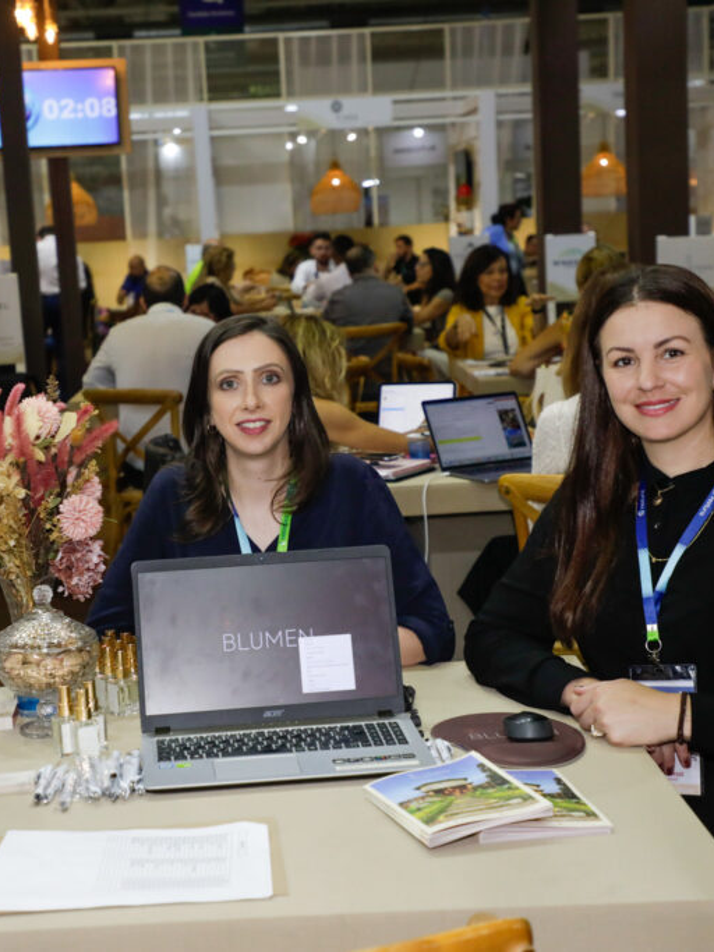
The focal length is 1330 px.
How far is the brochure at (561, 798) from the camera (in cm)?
163.4
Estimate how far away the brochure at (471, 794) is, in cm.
168.7
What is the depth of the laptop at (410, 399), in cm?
522.7
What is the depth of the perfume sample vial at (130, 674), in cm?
214.8
